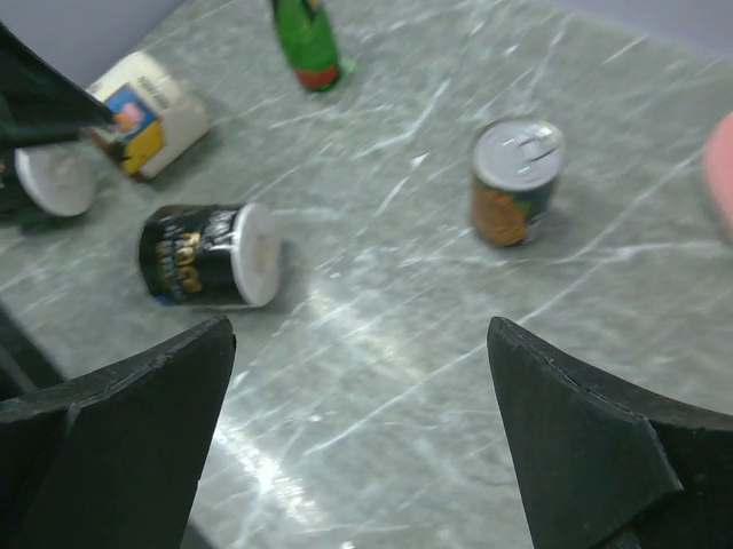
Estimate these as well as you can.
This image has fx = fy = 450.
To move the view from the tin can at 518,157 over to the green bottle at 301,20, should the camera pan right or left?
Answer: Left.
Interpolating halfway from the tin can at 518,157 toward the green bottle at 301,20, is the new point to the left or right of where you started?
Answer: Left.
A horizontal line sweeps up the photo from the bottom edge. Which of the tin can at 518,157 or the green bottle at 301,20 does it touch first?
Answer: The tin can.
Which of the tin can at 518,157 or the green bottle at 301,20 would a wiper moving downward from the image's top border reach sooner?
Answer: The green bottle.
